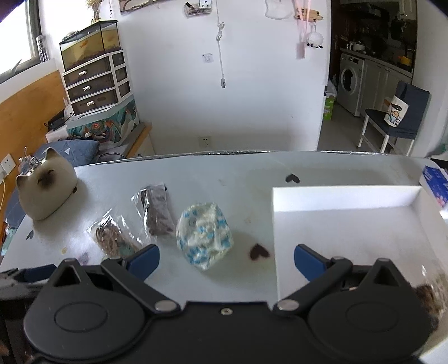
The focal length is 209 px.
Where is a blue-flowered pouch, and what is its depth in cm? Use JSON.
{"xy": [203, 234], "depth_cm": 26.2}
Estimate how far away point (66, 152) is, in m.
0.750
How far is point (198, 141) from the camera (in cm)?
133.4
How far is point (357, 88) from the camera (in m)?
2.077
